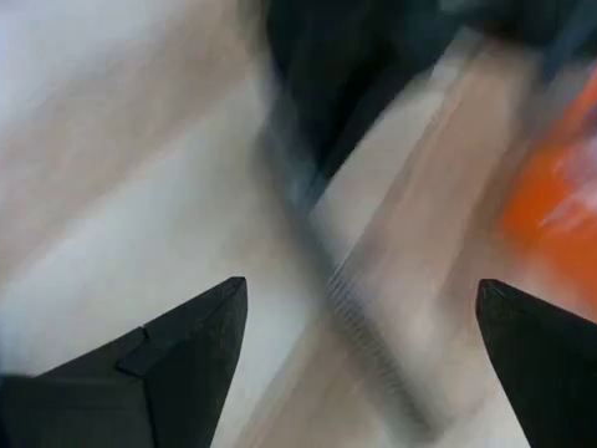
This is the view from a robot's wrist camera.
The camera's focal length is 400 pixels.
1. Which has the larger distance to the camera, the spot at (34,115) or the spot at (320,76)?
the spot at (34,115)
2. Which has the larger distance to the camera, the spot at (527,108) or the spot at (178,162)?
the spot at (527,108)
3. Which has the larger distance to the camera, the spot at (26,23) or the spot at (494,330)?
the spot at (26,23)
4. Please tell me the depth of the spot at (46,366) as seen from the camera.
about 127 mm
